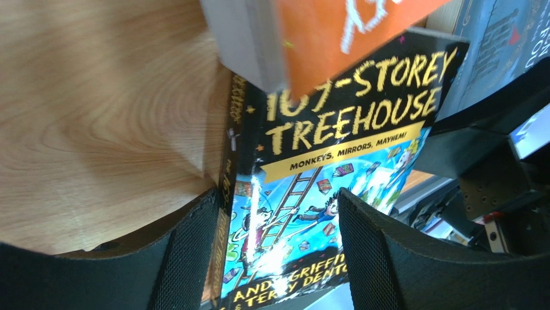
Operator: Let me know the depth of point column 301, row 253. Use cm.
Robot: 17.7cm or so.
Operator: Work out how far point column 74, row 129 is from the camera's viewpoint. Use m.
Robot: Its depth is about 0.094m.
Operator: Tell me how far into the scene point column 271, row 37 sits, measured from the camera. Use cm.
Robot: Around 6.5cm.
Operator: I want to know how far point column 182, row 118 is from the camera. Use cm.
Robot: 11.4cm or so.
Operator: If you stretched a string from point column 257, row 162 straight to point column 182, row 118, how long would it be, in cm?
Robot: Estimated: 3.6cm.
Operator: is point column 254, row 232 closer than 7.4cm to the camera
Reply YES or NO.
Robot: NO
